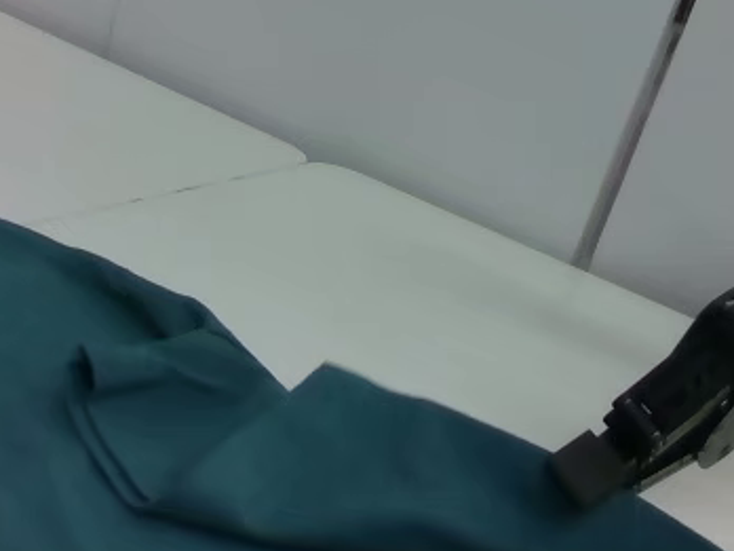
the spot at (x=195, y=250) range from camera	0.633 meters
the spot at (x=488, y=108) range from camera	0.842 meters
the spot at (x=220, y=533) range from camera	0.398 meters
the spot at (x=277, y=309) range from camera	0.597 meters
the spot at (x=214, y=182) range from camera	0.747 meters
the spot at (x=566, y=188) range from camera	0.834 meters
